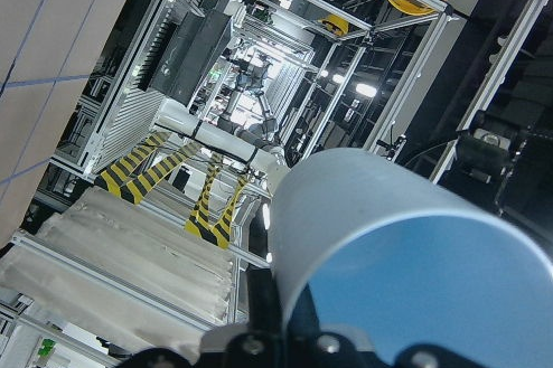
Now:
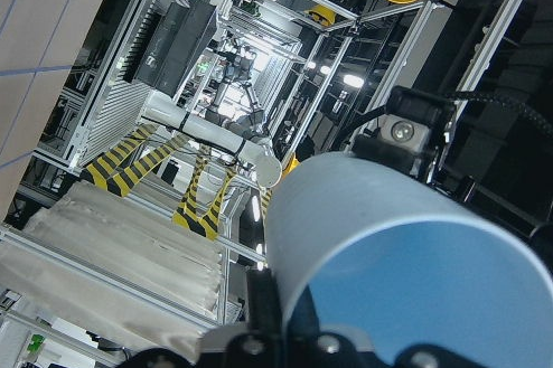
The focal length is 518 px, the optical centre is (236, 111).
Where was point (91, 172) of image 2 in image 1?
[105, 179]
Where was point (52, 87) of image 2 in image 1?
[70, 96]
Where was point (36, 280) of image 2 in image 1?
[48, 284]
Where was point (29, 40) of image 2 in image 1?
[50, 51]
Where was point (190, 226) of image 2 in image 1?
[202, 234]
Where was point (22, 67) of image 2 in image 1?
[43, 77]
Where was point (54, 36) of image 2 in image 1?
[73, 46]
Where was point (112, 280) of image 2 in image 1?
[124, 286]
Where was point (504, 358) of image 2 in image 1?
on the gripper
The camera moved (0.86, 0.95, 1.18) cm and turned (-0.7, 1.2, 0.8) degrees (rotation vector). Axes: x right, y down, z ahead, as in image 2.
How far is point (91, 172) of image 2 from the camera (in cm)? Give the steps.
In image 1: (105, 179)
Lens distortion: small
Without the rotation = (105, 179) rotated by (0.7, -1.2, -0.8) degrees = (95, 175)
Parallax in x = 95 - 91 = 4 px, too small to triangulate
Estimated depth: about 213.7 cm
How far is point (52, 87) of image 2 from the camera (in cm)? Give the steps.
In image 1: (70, 96)
Lens distortion: small
Without the rotation = (70, 96) rotated by (0.7, -1.2, -0.8) degrees = (58, 92)
Parallax in x = 58 - 52 = 6 px, too small to triangulate
Estimated depth: about 122.6 cm
